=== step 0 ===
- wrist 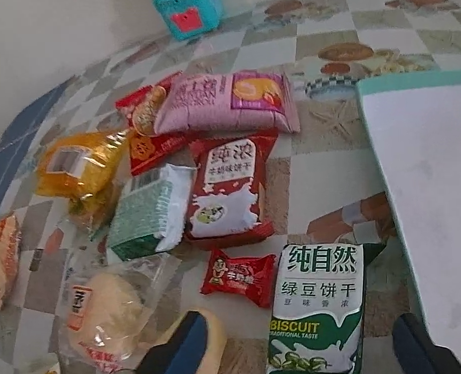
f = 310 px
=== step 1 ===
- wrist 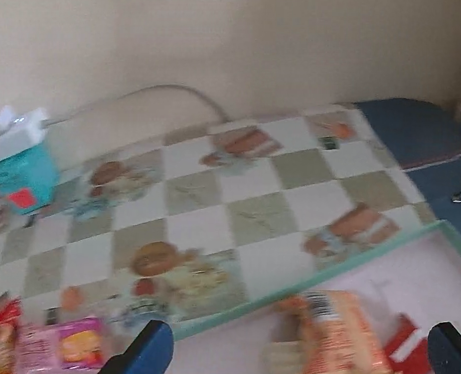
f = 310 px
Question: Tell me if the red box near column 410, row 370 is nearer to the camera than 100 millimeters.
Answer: No.

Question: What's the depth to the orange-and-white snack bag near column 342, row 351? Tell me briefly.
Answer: Roughly 154 millimeters.

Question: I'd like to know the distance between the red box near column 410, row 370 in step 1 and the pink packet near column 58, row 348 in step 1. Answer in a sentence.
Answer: It comes to 276 millimeters.

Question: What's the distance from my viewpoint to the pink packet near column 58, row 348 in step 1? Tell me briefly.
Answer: Close to 200 millimeters.

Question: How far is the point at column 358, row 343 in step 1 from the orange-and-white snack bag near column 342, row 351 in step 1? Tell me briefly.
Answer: About 12 millimeters.

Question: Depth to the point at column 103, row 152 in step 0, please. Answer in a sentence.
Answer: I'd estimate 221 millimeters.

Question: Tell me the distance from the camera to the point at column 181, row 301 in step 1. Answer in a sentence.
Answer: It's about 258 millimeters away.

